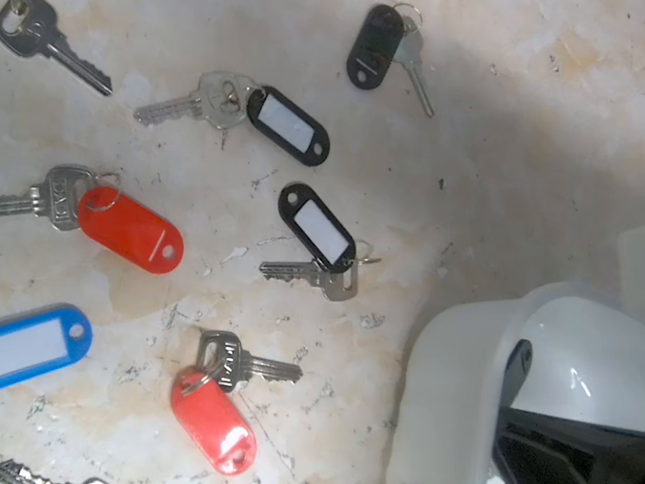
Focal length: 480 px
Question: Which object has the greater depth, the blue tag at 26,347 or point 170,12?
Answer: Point 170,12, it's more distant.

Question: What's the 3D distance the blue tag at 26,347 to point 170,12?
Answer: It's about 6.0 in.

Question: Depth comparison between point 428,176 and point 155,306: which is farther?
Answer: Farther: point 428,176

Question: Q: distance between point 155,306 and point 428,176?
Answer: It comes to 6.4 in.

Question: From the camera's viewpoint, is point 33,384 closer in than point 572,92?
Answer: Yep

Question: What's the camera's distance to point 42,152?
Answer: It's about 7.0 in away.

